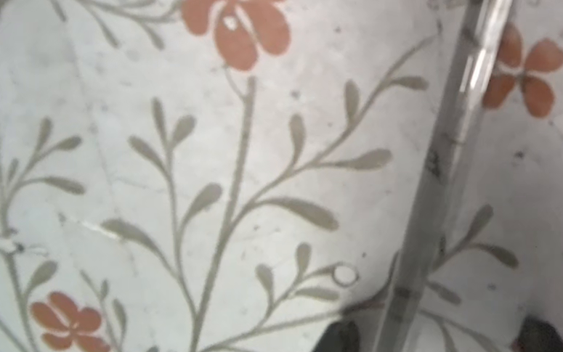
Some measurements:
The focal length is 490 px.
1. Note to self: check how much farther the spot at (89,253) is from the camera than the spot at (173,20). Measure in centimeters.
Measured from the camera, the spot at (89,253) sits behind the spot at (173,20) by 3.0 centimeters.
2. Note to self: check how much farther the spot at (263,184) is from the camera than the spot at (486,1). Measure in centimeters.
Measured from the camera, the spot at (263,184) sits behind the spot at (486,1) by 2.9 centimeters.
3. Does the spot at (286,64) lie beyond 5 centimeters of the camera? Reply YES or NO.
YES
4. Can you estimate how far the spot at (554,217) is from the spot at (486,1) in centimeters?
Between the spot at (486,1) and the spot at (554,217), the distance is 3.9 centimeters.
5. Can you tell how far the spot at (554,217) is from the camera in centimeters?
The range from the camera to the spot at (554,217) is 7.9 centimeters.
6. Compute the depth of the spot at (489,204) in camera coordinates. Measure in centimeters.
The distance between the camera and the spot at (489,204) comes out to 8.2 centimeters.
